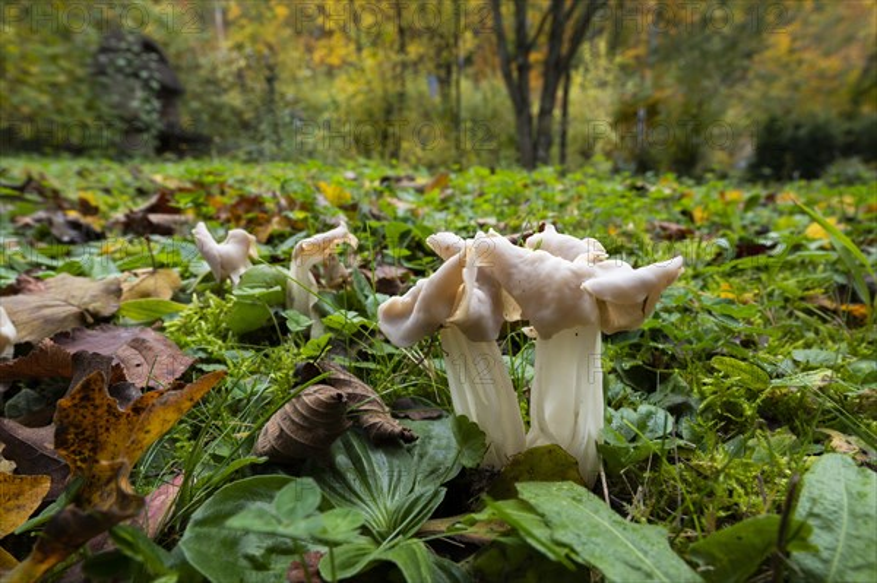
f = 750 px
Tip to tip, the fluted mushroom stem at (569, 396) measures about 6 centimeters.
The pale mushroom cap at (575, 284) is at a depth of 24 centimeters.
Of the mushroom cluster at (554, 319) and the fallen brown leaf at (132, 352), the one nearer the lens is the mushroom cluster.
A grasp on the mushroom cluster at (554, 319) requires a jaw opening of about 9 centimeters.
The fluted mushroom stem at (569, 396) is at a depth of 27 centimeters.
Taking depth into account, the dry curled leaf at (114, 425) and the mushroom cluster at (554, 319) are 15 centimeters apart.
